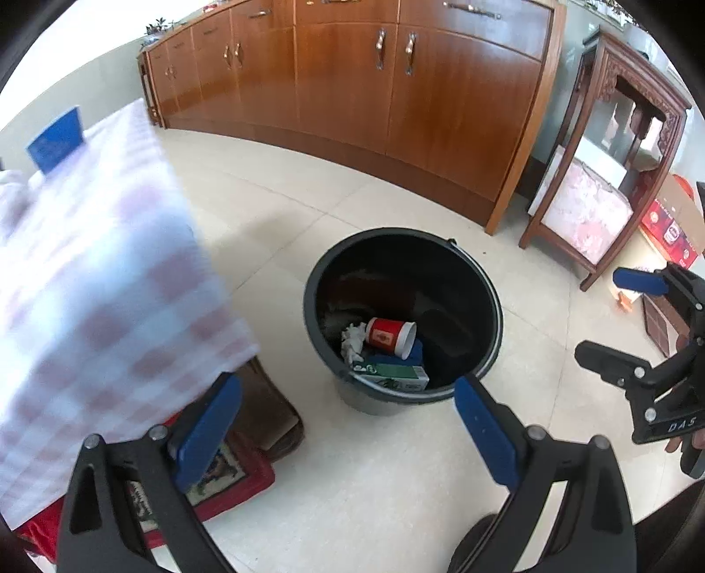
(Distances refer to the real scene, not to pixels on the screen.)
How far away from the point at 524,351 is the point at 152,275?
0.676 metres

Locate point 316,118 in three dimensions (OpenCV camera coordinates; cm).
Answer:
(-10.3, -66.0, 81.5)

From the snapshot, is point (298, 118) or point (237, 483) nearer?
point (237, 483)

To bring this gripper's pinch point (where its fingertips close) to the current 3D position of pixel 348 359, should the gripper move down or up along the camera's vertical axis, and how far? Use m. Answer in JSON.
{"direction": "down", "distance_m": 0.068}

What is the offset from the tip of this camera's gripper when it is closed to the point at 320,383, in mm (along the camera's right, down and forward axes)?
(-45, 119, 355)

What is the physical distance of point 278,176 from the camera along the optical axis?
0.890m

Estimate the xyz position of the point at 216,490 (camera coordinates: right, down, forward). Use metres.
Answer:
(-0.185, 0.274, 0.286)

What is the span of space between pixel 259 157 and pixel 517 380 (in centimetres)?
119.2

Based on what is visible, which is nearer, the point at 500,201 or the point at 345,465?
the point at 345,465

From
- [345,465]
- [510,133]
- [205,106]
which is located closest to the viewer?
[345,465]

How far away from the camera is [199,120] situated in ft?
3.873

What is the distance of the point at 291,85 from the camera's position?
74.3 centimetres

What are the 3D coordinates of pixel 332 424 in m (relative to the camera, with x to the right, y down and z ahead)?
(-0.022, 0.220, 0.443)

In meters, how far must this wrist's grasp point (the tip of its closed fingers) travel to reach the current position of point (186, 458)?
0.086

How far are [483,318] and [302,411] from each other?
0.341 metres

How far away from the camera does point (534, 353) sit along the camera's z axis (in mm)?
521

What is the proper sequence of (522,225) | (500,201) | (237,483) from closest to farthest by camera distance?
(237,483) < (500,201) < (522,225)

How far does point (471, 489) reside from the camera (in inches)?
14.38

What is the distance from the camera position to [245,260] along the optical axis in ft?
2.143

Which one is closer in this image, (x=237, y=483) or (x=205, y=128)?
(x=237, y=483)

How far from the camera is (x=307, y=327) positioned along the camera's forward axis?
283mm

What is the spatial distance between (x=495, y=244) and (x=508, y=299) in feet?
0.676

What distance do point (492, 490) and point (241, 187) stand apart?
111.9cm

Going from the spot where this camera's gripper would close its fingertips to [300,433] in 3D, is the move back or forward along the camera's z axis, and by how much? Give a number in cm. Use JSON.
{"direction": "forward", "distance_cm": 22.8}

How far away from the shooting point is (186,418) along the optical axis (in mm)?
72

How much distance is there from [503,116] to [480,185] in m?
0.233

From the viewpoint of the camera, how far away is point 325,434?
43.1 centimetres
